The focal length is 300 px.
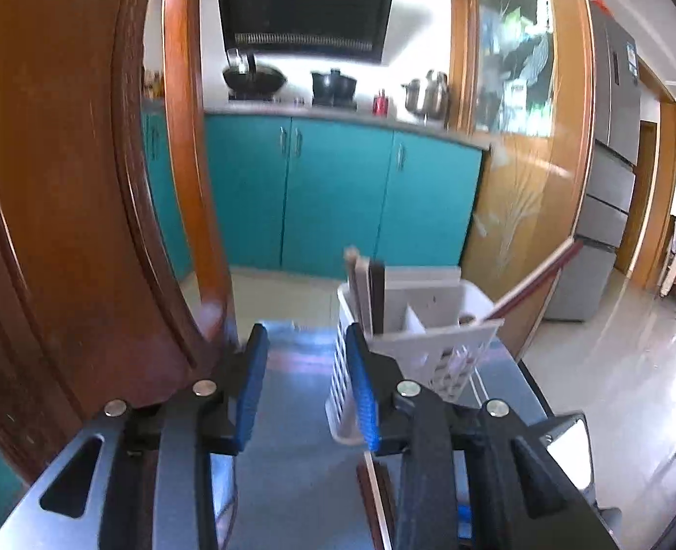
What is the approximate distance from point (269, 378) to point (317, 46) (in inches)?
64.49

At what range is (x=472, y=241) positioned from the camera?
1.30 meters

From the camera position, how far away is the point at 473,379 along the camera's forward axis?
0.36m

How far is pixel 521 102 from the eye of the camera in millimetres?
882

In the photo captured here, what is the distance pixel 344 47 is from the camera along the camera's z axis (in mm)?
1276

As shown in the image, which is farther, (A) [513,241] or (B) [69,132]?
(A) [513,241]

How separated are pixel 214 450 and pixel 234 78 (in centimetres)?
147.8

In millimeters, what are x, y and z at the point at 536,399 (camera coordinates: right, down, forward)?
(278, 173, 322)

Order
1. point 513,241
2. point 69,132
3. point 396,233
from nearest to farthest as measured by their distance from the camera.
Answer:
point 69,132 → point 513,241 → point 396,233

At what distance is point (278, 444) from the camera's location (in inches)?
10.33

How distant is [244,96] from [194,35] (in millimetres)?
1190

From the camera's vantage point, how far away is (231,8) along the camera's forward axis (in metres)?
1.02

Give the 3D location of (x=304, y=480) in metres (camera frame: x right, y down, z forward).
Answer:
(-0.026, 0.194, 0.233)

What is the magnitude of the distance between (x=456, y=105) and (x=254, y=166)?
1194 mm

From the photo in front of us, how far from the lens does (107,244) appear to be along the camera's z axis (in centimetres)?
12.2

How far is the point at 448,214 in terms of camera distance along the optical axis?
4.183 feet

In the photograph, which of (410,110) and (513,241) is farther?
(410,110)

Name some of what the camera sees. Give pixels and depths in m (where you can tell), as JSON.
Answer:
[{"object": "white basket", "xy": [419, 334], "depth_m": 0.218}, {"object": "table", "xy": [529, 383]}]
